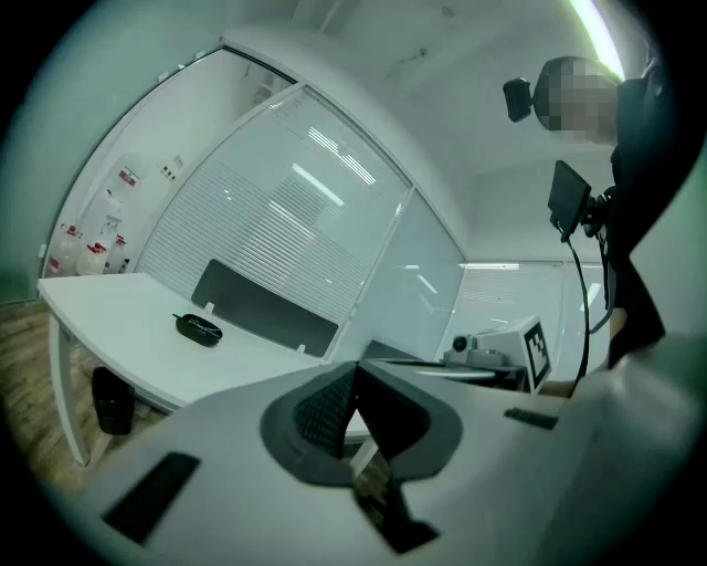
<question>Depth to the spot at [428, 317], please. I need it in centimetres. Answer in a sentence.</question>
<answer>The distance between the lens and the spot at [428, 317] is 154.7 cm.</answer>
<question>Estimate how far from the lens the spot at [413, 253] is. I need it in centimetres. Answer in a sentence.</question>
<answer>The spot at [413, 253] is at a depth of 138.0 cm.</answer>
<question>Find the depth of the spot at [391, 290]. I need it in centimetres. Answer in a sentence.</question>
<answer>The distance between the lens and the spot at [391, 290] is 125.7 cm.</answer>
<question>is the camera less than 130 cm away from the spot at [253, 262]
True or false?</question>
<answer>true</answer>
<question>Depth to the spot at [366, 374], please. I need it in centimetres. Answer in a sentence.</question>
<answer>The spot at [366, 374] appears at a camera distance of 9.5 cm.</answer>
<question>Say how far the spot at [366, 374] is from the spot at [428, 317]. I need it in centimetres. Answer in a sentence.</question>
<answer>The straight-line distance between the spot at [366, 374] and the spot at [428, 317] is 164.8 cm.</answer>
